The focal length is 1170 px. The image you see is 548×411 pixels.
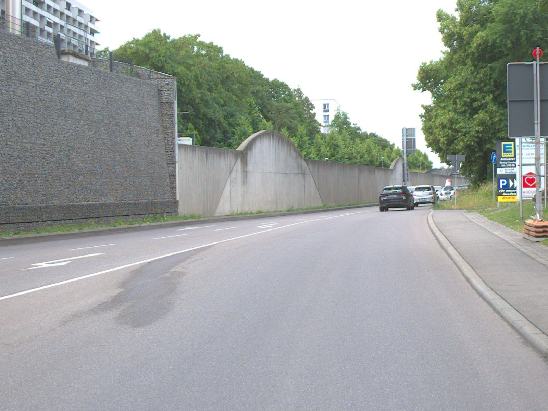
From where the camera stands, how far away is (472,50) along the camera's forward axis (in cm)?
7060

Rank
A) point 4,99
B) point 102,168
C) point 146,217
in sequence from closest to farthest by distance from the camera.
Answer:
point 4,99 → point 102,168 → point 146,217

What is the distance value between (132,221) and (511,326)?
104 ft

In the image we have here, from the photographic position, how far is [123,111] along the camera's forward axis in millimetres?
44182

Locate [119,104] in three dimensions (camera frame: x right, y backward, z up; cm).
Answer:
(-578, -4392, 375)

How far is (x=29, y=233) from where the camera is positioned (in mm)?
34497

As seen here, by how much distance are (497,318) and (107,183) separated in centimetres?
3025

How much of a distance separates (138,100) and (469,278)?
29773mm

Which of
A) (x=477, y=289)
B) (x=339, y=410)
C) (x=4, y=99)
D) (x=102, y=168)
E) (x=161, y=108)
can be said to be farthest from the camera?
(x=161, y=108)

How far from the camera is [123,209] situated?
42.2 m

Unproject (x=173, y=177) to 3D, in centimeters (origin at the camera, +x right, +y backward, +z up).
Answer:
(-418, -4877, 116)

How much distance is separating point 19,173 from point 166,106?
1476 centimetres

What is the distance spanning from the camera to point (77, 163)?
129 ft

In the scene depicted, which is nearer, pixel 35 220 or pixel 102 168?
pixel 35 220

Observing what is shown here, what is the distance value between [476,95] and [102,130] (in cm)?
3228

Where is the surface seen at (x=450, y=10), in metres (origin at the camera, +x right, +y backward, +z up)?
(10.70, -70.97, 11.77)

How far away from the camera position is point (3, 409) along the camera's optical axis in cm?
772

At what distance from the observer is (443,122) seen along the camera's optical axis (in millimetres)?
69842

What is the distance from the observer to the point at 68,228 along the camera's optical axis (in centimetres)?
3732

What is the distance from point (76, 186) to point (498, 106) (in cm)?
3498

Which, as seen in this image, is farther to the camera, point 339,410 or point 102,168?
point 102,168

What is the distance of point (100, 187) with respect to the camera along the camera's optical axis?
135ft

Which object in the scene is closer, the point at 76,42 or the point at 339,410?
the point at 339,410
